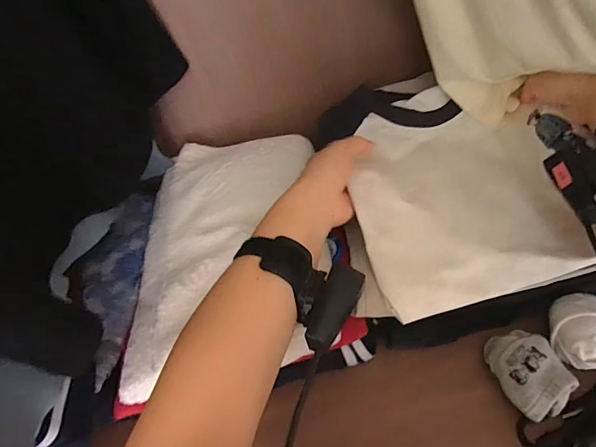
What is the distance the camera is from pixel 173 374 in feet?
0.782

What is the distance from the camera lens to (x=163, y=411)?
0.223 m

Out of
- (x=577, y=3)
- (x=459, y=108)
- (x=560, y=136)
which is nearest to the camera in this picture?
(x=577, y=3)

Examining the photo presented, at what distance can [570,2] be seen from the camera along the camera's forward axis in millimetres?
275

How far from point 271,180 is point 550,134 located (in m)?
0.325

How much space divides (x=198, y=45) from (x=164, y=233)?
24.7 cm

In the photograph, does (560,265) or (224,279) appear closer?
(224,279)

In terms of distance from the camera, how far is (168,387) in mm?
232

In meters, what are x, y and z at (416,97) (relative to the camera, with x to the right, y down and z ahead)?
(0.153, -0.161, 0.494)

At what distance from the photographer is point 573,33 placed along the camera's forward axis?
295mm

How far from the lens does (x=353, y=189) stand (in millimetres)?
414

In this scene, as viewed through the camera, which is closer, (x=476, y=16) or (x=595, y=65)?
(x=595, y=65)

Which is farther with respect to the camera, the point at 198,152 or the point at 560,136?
the point at 198,152

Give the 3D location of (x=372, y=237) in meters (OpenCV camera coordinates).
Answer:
(0.076, 0.014, 0.397)

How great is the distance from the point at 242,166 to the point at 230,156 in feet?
0.129

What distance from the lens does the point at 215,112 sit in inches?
22.46

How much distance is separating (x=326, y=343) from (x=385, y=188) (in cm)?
18.7

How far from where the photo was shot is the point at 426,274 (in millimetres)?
374

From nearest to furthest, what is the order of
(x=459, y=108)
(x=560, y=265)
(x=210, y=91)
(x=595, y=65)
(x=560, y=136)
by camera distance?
(x=595, y=65) → (x=560, y=265) → (x=560, y=136) → (x=459, y=108) → (x=210, y=91)

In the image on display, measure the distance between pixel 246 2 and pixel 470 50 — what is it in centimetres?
29.3

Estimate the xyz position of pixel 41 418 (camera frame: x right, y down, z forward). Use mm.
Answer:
(-195, 149, 315)

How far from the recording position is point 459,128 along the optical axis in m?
0.469

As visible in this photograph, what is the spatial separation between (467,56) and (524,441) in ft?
1.263
